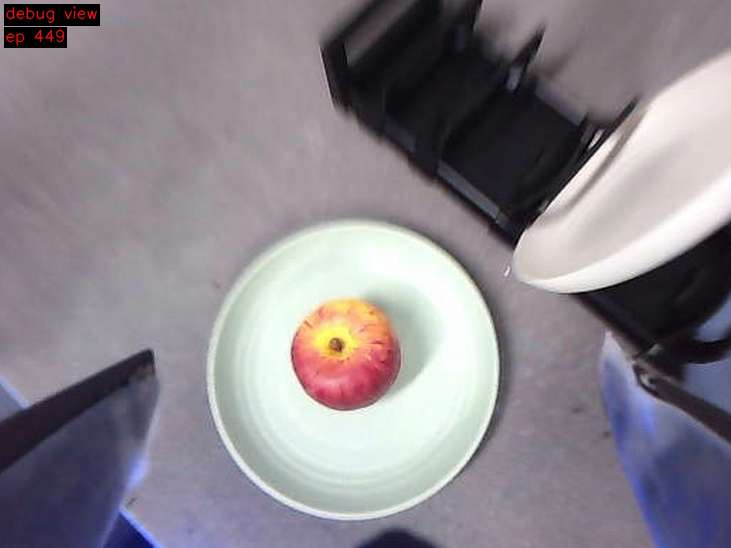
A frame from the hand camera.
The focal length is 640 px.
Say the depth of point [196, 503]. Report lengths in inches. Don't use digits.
eighteen inches
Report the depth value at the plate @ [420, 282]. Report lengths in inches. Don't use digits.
eighteen inches
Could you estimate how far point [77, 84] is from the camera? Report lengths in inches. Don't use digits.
twenty-one inches
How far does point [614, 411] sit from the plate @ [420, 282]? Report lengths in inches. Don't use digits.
thirteen inches
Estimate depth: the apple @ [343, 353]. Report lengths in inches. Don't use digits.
sixteen inches
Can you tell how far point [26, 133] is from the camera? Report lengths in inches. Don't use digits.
twenty-one inches
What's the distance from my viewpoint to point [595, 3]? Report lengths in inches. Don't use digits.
twenty-one inches
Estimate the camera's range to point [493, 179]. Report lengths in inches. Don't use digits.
nineteen inches
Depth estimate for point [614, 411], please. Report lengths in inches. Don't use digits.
five inches
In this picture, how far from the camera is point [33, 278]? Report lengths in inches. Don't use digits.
nineteen inches
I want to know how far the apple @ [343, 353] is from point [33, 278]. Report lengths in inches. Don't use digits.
ten inches
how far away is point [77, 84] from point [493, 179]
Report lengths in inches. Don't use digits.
fourteen inches
